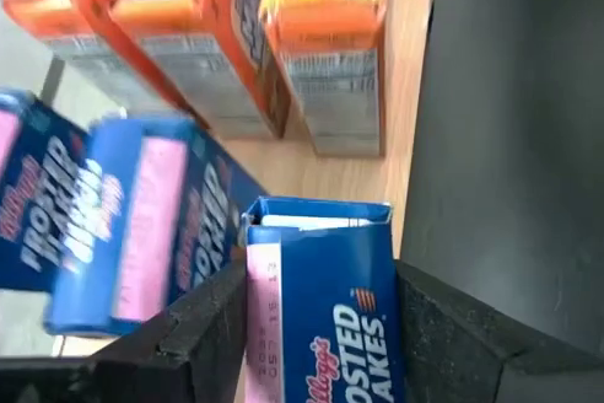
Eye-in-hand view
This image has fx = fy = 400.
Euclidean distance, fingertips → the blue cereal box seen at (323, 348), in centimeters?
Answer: 2.6 centimeters.
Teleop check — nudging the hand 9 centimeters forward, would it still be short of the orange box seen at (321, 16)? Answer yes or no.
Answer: No.
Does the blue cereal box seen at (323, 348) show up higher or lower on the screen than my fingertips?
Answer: Lower.
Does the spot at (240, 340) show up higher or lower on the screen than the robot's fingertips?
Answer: Lower.
